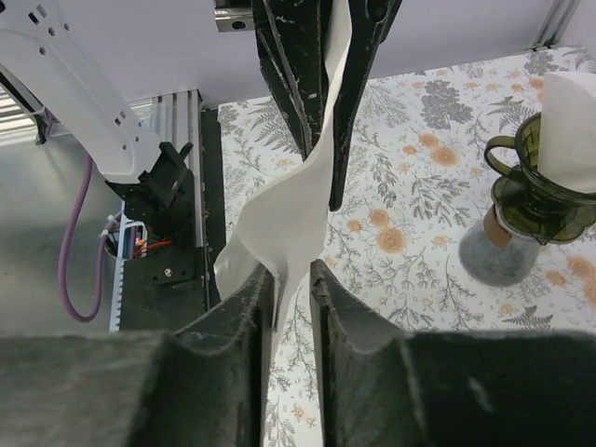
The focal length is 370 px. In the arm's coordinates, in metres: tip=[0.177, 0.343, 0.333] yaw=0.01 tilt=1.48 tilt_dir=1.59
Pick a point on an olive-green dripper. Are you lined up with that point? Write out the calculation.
Olive-green dripper: at (543, 209)
Spot straight below the gripper: (291, 267)
Offset right in the image: about 0.236 m
Offset up in the image: about 0.139 m
Image right, in the arm's axes = (cos(yaw), sin(yaw)) = (cos(0.01), sin(0.01)) = (1.000, 0.010)
Image up, in the arm's axes = (-sin(yaw), cos(yaw)) = (-0.010, 1.000)
Move = offset right * image right + offset up * image up = 0.236 * (1.000, 0.010) + 0.139 * (-0.010, 1.000) = (0.235, 0.141) m
Goal = tip + move = (0.177, 0.343) + (0.235, 0.141) = (0.412, 0.484) m
Length of the move = sqrt(0.235^2 + 0.141^2) = 0.274 m
Lined up (within 0.02 m)? 0.274 >= 0.02, so no
